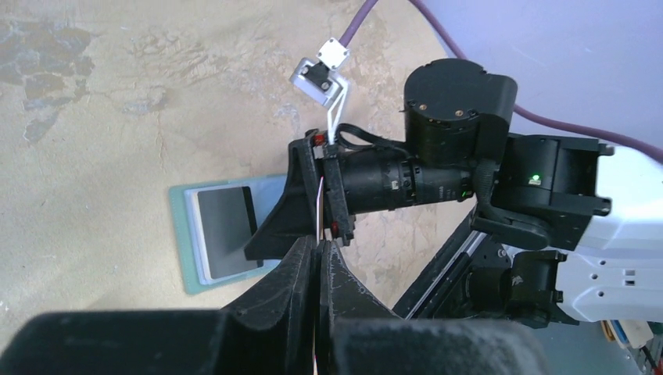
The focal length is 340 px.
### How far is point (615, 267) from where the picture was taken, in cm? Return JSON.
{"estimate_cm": 34.0}

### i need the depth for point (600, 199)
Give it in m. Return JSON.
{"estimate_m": 0.221}

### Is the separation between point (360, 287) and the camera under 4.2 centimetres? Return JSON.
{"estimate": false}

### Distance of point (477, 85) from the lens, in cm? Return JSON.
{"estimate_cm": 21.1}

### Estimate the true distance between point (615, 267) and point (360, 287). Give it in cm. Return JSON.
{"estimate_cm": 37.9}

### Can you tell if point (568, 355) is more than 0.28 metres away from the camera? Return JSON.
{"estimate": true}

